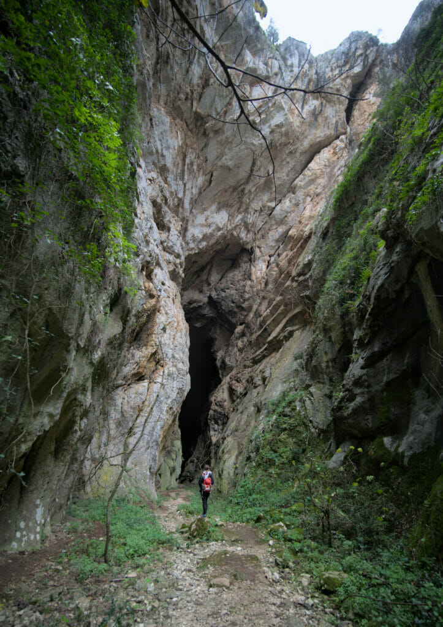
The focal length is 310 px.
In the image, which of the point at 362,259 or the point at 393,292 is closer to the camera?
the point at 393,292

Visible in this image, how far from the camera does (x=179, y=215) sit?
16.5 metres

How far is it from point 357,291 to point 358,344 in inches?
82.1

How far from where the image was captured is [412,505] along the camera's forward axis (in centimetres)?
467

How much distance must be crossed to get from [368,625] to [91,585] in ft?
10.4

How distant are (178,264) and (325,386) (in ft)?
31.1

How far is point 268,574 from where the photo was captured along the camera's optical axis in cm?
430

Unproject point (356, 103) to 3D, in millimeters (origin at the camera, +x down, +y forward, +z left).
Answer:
(-13438, 19875, -8671)

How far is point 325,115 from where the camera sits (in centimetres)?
1947

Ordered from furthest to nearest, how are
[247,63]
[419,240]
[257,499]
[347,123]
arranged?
[347,123] > [247,63] > [257,499] > [419,240]

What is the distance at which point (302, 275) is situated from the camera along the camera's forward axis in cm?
1475

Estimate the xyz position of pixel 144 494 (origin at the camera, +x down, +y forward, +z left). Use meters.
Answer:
(5.66, 9.70, 2.41)

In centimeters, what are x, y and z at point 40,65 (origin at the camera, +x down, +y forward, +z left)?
(-325, 407, 238)

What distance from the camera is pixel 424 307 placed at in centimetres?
570

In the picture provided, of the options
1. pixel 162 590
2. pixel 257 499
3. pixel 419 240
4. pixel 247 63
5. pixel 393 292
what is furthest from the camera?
pixel 247 63

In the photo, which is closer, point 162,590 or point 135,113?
point 162,590

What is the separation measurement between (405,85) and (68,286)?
10420 millimetres

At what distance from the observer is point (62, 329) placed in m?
4.79

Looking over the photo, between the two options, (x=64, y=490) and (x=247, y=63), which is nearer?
(x=64, y=490)

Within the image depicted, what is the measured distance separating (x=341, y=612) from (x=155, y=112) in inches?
637

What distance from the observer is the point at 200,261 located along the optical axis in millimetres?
20719

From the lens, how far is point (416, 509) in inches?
179

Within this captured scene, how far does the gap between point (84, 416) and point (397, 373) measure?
6614mm
